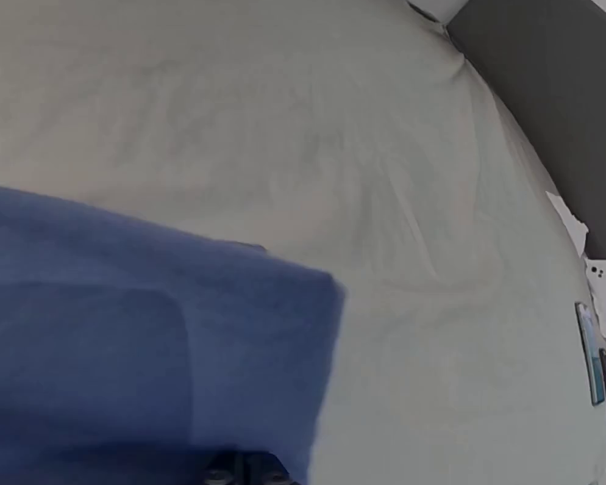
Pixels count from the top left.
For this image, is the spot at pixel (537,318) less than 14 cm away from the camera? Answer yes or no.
no
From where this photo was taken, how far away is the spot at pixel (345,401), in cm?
14.4 cm
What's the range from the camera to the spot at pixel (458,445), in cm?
17.0 cm
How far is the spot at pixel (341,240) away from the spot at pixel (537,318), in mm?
277 mm
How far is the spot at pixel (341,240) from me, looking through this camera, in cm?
19.3 cm
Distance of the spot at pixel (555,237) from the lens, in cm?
53.6 cm
